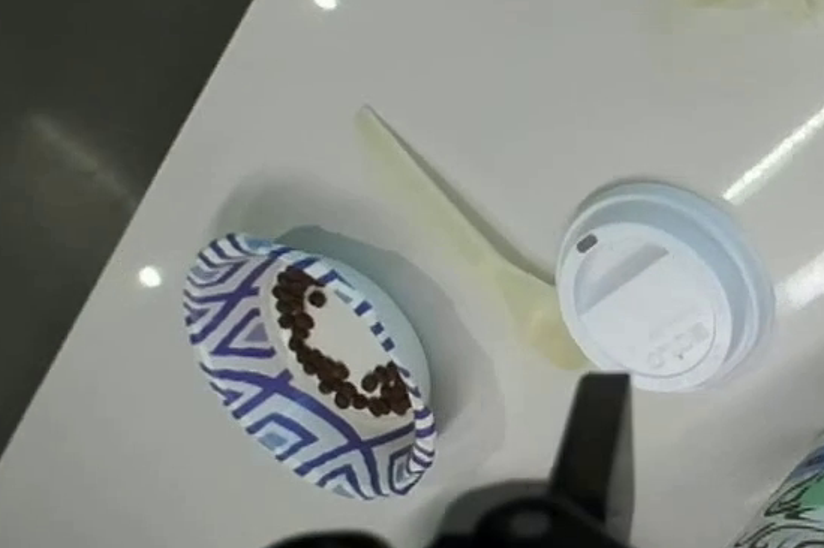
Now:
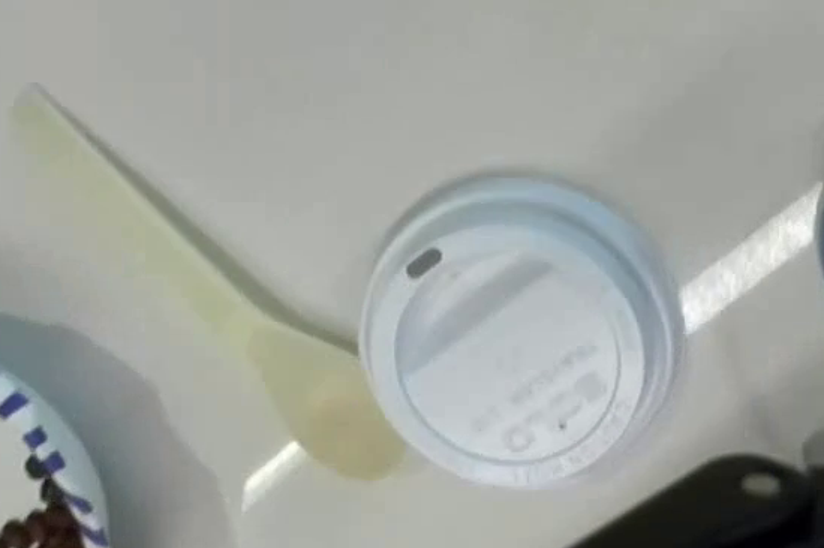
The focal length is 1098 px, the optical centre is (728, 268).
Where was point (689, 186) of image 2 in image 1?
[766, 198]
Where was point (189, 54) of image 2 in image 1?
[449, 91]
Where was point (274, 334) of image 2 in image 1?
[511, 273]
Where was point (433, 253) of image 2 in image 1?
[592, 238]
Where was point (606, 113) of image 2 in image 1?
[706, 145]
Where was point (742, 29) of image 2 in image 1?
[793, 93]
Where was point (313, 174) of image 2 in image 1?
[527, 171]
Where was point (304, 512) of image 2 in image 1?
[542, 384]
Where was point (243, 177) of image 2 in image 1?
[487, 170]
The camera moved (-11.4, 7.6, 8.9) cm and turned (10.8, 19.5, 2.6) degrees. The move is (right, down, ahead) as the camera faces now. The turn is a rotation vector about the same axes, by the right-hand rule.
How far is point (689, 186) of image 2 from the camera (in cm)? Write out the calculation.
In image 1: (766, 198)
Lens distortion: small
Without the rotation = (766, 198) rotated by (-10.8, -19.5, -2.6) degrees = (381, 417)
Shift in x = 381 - 689 = -308 px
Pixels from centre = 381 - 728 = -347 px
Depth = (focal length * move right - pixels from centre * move ahead) / shift = (1098 * (-11.4) - (-347) * 8.9) / (-308) = (-12517.2 - (-3088.3)) / (-308) = -9428.9 / (-308) = 30.6 cm
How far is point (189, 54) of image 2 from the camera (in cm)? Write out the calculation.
In image 1: (449, 91)
Lens distortion: small
Without the rotation = (449, 91) rotated by (-10.8, -19.5, -2.6) degrees = (-4, 314)
Shift in y = 314 - 54 = 260 px
Pixels from centre = 314 - 268 = 46 px
Depth = (focal length * move down - pixels from centre * move ahead) / shift = (1098 * 7.6 - 46 * 8.9) / 260 = (8344.8 - 409.4) / 260 = 7935.4 / 260 = 30.5 cm
